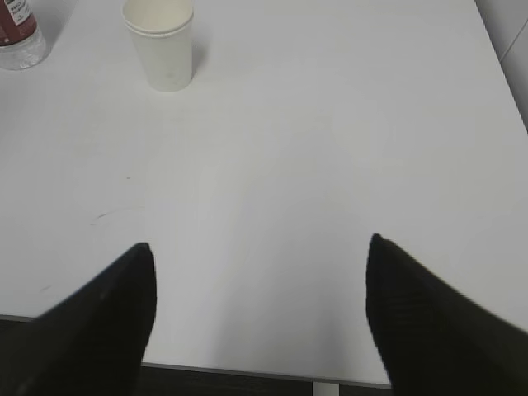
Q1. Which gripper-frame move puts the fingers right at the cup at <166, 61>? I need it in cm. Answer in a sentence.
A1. I can touch the cup at <166, 61> with my fingertips by moving 9.4 cm left, 1.3 cm up and 34.7 cm forward.

